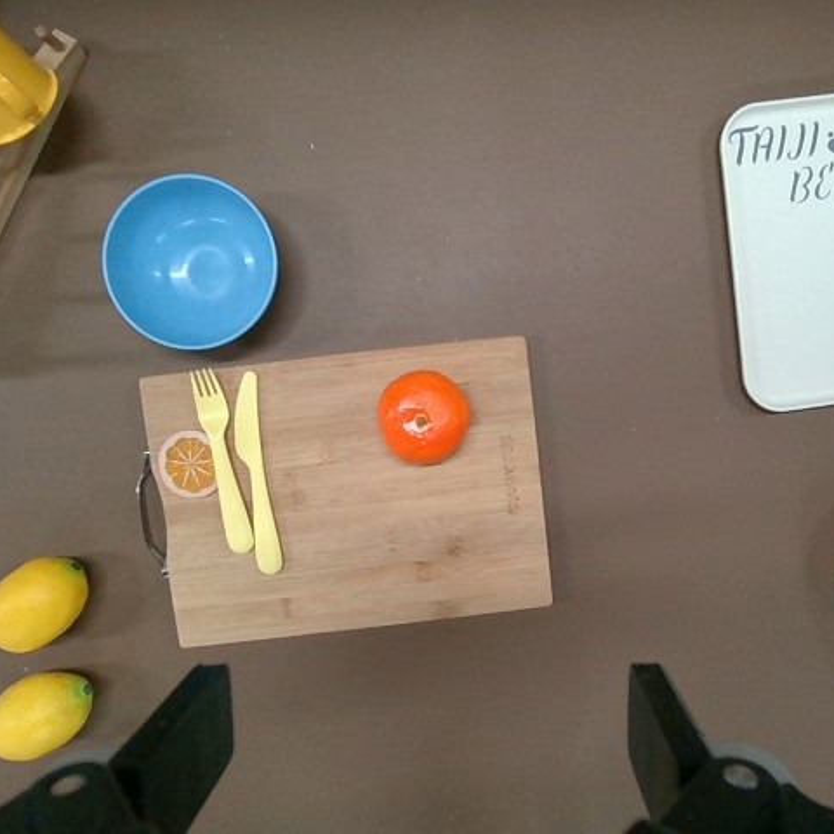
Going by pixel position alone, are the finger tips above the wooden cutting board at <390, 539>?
No.
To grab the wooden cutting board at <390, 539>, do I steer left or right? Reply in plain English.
Horizontally, the wooden cutting board at <390, 539> is offset from the gripper to the left.
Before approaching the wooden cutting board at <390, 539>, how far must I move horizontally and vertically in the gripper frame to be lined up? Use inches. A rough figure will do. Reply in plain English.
To center the wooden cutting board at <390, 539> on the tool axis, the gripper moves 2 in left and 3 in down.
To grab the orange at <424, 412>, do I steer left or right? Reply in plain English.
Horizontally, the orange at <424, 412> is offset from the gripper to the left.
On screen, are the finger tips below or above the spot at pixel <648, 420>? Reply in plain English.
In the picture, the finger tips are below the spot at pixel <648, 420>.
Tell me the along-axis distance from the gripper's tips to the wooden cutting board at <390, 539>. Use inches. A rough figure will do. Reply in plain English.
Projected onto the approach axis, the distance from the fingertips to the wooden cutting board at <390, 539> comes to 16 in.
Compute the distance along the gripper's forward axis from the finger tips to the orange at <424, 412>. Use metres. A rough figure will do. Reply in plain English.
For the fingertips to be even with the orange at <424, 412>, the arm must advance 0.36 m.
